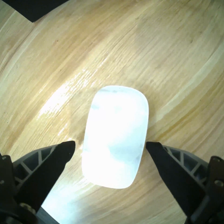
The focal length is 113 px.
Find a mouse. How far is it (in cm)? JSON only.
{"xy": [116, 136], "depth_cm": 10.6}
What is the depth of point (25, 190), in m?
0.05
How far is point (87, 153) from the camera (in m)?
0.11
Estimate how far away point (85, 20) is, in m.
0.12
